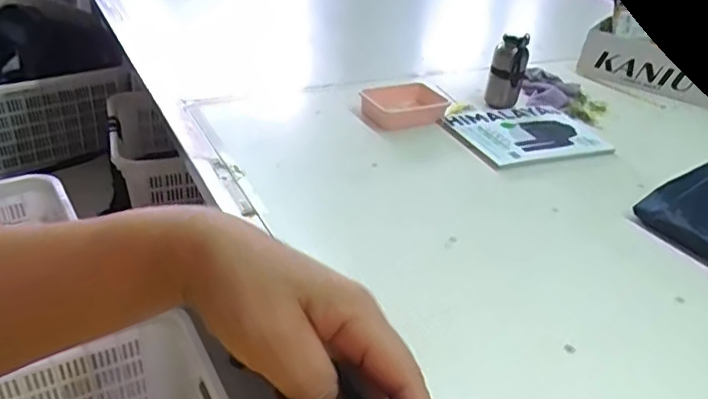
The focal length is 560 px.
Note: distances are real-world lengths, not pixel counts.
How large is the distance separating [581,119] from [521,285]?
67.3 centimetres

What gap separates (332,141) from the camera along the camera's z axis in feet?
3.614

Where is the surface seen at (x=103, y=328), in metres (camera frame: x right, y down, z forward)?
(-0.115, 0.059, 0.257)

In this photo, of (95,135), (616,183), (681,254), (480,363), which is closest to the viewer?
(480,363)

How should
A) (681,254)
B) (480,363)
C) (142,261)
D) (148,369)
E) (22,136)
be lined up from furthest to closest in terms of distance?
(22,136) → (148,369) → (681,254) → (480,363) → (142,261)

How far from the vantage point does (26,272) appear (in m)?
0.238

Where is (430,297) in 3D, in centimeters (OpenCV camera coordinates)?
(10.3, 13.1, 75.2)

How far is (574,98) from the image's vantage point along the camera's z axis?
1406 mm

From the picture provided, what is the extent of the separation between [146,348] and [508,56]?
1051 millimetres

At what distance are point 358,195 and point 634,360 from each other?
482mm

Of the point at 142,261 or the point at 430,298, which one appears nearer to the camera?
the point at 142,261

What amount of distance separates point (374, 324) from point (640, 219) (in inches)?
34.22

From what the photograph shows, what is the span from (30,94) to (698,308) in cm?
220.7

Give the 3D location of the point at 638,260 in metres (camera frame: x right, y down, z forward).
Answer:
(0.441, 0.094, 0.873)

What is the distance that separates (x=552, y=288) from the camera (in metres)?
0.793

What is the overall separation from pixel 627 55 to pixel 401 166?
35.28 inches

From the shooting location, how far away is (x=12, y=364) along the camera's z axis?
257 mm

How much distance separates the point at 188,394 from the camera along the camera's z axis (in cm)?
133.5

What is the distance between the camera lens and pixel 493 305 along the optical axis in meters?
0.755

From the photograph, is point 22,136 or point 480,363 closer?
point 480,363

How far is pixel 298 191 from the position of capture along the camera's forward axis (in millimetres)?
990

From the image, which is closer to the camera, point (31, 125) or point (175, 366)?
point (175, 366)

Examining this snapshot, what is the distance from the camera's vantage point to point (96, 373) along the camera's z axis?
4.029 ft
